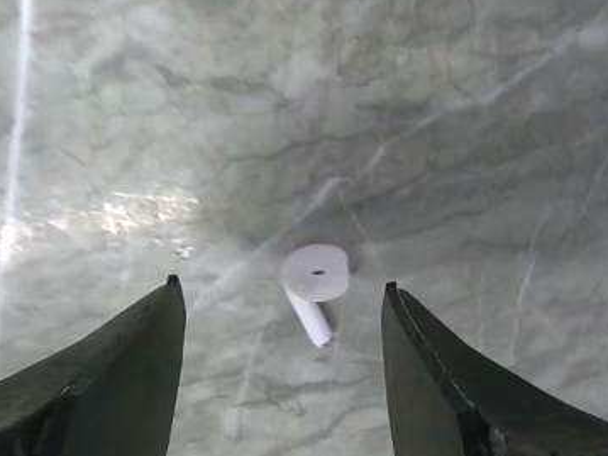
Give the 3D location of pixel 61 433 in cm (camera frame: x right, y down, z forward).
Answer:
(-2.9, 2.4, 7.8)

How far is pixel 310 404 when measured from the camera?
0.659 feet

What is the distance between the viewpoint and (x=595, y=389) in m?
0.196

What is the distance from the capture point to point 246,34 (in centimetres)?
16.2

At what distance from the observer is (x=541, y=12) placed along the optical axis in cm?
15.7

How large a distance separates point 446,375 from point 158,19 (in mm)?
112

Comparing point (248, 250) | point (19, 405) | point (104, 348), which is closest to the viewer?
point (19, 405)

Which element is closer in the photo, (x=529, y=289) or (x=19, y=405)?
(x=19, y=405)

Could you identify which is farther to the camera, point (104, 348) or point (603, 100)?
point (603, 100)

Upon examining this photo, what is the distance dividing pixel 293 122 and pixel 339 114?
1.2cm

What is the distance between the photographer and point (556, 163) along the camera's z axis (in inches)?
6.73

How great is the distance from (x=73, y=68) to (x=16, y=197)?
4.0 cm

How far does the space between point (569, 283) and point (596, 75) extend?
0.186 feet

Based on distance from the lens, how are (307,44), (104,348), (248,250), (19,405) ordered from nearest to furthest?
(19,405), (104,348), (307,44), (248,250)

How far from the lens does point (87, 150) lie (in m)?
0.174

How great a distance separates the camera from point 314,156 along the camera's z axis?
0.172m

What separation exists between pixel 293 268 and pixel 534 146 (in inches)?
2.79

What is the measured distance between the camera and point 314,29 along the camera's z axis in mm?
161

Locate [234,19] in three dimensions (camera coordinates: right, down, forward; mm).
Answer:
(-17, -50, 161)

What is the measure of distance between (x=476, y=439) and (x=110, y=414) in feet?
0.174

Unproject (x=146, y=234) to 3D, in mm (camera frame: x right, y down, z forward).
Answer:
(-43, 2, 182)

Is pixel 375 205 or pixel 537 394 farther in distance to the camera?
pixel 375 205

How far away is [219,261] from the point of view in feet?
0.605
